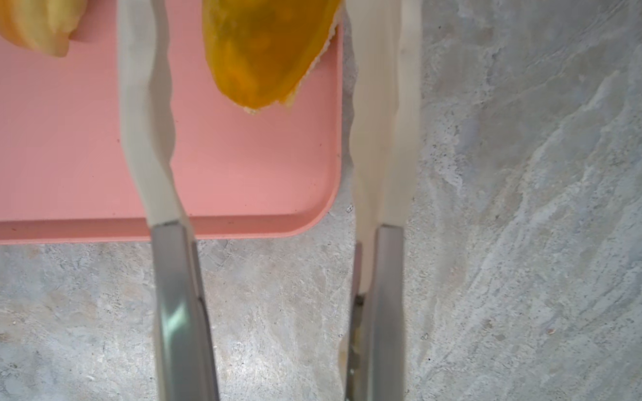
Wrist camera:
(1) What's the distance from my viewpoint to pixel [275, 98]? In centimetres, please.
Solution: Close to 15.1 cm.
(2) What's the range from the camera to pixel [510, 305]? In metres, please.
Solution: About 0.222 m.
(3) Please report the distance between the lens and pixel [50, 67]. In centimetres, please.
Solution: The depth is 17.4 cm.
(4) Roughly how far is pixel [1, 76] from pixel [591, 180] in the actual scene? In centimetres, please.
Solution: My estimate is 34.6 cm.
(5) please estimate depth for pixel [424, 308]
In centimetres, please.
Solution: That's 21.4 cm.
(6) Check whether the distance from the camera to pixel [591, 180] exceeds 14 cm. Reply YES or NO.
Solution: YES
